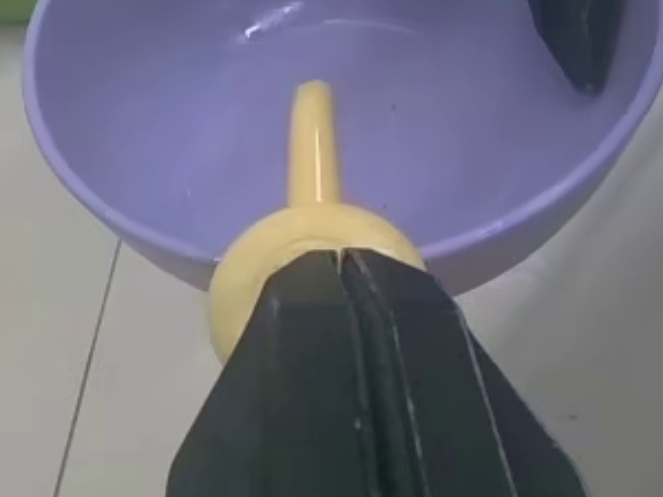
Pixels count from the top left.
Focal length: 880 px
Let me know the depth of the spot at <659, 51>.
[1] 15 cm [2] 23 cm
1
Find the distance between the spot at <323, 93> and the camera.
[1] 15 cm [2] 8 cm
1
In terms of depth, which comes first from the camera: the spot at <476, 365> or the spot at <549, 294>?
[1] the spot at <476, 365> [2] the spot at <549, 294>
1
